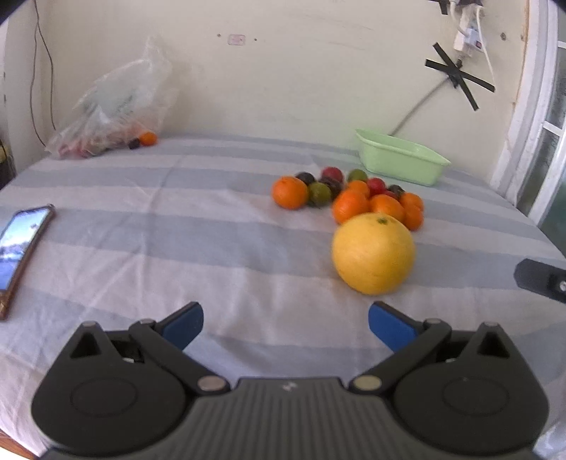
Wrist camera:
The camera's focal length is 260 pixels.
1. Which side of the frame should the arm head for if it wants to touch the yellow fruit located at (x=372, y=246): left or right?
right
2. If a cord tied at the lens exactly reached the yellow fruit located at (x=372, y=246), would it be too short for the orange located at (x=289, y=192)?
yes
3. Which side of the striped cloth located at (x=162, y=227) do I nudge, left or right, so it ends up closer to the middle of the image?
left
